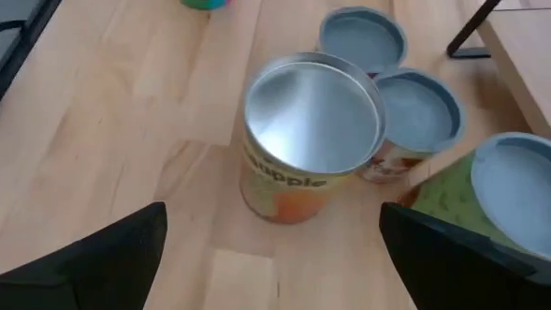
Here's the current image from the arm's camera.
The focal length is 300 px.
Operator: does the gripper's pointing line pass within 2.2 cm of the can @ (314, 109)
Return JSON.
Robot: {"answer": false}
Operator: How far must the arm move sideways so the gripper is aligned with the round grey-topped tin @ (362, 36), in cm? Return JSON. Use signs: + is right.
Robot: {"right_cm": 7.4}
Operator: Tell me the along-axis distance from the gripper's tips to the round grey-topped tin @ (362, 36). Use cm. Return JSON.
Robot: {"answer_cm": 15.1}
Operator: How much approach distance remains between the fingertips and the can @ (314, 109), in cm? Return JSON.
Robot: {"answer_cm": 4.8}
